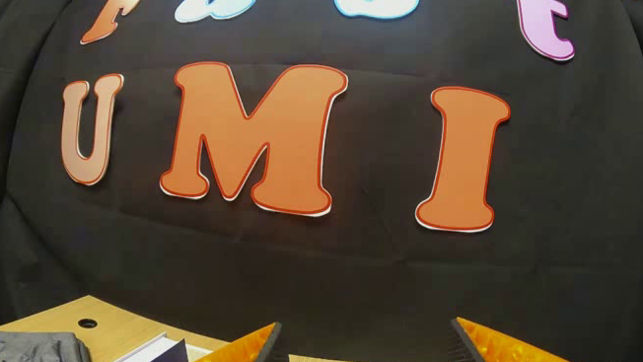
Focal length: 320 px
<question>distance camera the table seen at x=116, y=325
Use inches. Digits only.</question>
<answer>23.2</answer>
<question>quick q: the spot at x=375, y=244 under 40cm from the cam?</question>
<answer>no</answer>
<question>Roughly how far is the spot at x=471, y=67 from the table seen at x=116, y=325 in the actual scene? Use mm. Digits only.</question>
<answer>1038</answer>
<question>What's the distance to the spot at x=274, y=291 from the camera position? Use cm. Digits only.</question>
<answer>58.8</answer>
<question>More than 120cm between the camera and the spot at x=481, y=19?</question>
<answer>no</answer>
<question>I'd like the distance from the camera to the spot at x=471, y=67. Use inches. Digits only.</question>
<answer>20.4</answer>
